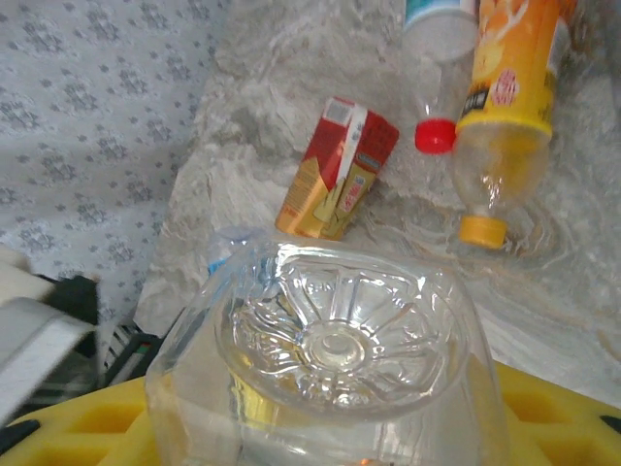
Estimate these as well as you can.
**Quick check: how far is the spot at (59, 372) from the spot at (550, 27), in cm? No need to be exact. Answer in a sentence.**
The distance of the spot at (59, 372) from the spot at (550, 27) is about 32 cm.

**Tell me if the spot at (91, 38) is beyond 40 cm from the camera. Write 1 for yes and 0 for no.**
1

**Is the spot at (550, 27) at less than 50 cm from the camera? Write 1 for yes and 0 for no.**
1

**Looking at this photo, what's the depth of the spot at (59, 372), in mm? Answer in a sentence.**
The camera sees the spot at (59, 372) at a depth of 102 mm.

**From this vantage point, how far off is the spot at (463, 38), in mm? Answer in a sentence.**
Relative to the camera, the spot at (463, 38) sits at a depth of 307 mm.

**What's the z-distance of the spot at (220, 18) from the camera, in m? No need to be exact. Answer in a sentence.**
The spot at (220, 18) has a depth from the camera of 0.71 m.

